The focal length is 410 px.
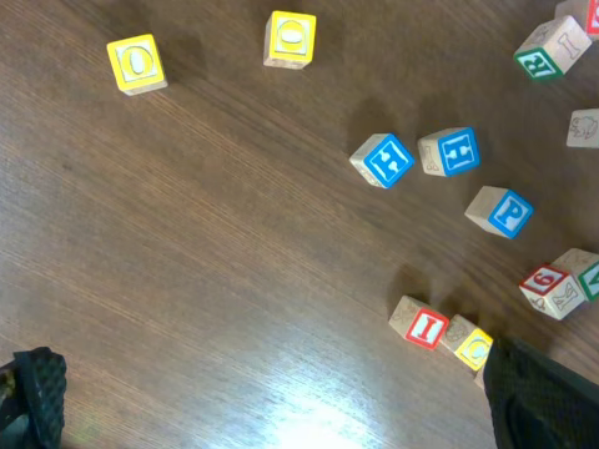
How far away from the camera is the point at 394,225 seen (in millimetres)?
351

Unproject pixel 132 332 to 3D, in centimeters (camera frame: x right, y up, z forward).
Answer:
(-13.6, -8.8, 31.8)

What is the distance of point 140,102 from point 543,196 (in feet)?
1.147

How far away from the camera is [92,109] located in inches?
11.05

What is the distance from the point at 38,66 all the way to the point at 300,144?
197 mm

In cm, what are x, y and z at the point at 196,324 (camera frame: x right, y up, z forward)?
(-8.6, -8.3, 32.9)

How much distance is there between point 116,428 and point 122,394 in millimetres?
33

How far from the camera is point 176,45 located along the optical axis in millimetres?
286

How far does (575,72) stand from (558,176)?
0.285 ft

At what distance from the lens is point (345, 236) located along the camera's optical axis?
34.3 cm

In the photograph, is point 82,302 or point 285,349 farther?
point 285,349

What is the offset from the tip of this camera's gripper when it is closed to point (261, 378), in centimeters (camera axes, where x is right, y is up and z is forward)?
(-2.4, -10.1, 25.7)

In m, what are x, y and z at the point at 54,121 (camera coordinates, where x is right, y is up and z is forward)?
(-0.177, 0.074, 0.276)

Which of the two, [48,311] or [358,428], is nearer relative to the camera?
[48,311]

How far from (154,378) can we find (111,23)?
0.912ft

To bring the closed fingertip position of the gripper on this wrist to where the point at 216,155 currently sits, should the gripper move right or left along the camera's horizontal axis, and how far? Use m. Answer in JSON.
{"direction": "left", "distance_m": 0.054}

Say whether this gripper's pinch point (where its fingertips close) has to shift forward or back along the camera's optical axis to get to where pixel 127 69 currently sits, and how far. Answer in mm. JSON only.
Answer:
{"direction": "forward", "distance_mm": 159}

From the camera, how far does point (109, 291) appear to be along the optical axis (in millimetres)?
308

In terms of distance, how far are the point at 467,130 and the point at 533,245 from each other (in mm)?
142

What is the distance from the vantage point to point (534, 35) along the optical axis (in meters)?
0.335

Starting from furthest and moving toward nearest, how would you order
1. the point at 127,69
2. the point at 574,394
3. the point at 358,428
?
1. the point at 358,428
2. the point at 127,69
3. the point at 574,394

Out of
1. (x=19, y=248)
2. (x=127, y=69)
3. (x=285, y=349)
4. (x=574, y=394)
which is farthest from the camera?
(x=285, y=349)

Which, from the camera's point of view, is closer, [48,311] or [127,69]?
[127,69]

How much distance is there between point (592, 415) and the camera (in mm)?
67

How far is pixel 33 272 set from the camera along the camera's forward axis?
0.292 metres

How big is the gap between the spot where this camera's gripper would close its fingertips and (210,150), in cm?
23.7

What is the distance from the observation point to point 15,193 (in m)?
0.279
